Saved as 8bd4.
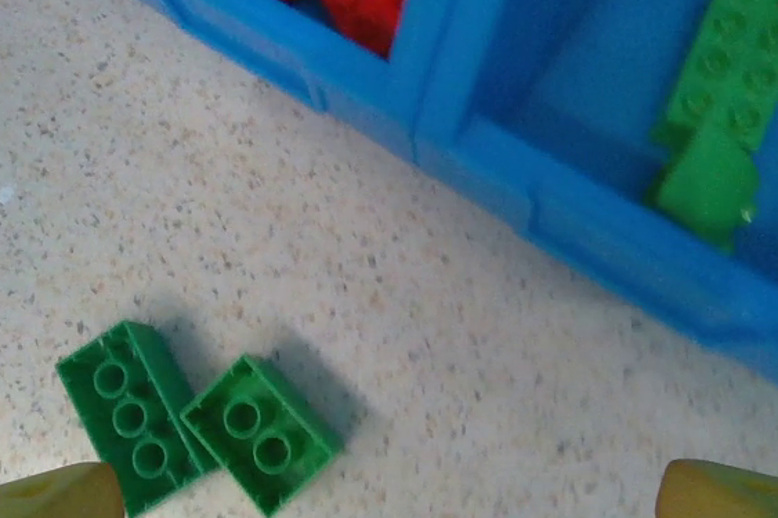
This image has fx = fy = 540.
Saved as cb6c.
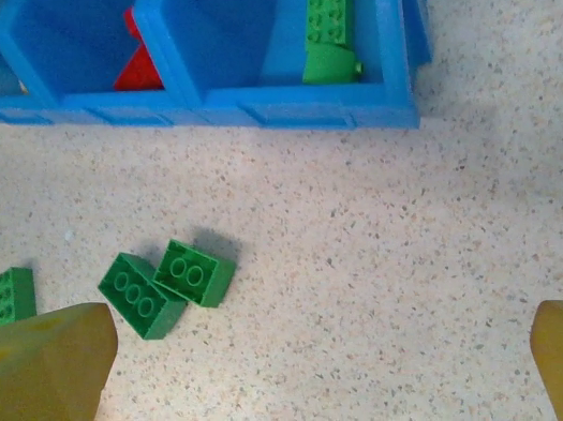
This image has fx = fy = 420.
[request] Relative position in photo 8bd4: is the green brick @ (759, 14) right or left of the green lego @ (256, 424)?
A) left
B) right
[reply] B) right
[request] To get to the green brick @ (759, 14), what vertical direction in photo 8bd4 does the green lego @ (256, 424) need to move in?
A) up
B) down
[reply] A) up
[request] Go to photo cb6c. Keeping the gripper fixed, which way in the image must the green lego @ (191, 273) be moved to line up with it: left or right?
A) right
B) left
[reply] A) right
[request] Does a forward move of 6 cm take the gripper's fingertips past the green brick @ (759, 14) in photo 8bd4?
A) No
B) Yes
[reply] A) No
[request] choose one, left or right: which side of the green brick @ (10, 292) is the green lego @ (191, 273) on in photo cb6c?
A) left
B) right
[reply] B) right
